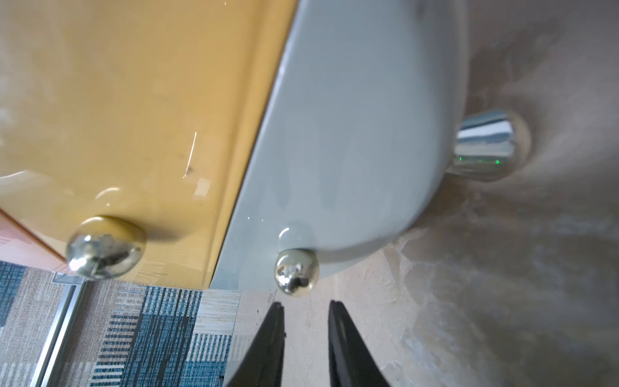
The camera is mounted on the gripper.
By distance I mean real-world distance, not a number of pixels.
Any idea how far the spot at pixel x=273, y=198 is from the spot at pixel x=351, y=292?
It's about 0.128 meters.

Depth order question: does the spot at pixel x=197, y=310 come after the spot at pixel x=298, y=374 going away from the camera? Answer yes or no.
Yes.

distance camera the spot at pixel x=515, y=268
0.078 meters.

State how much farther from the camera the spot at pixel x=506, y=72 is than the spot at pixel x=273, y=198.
Something like 0.029 meters.

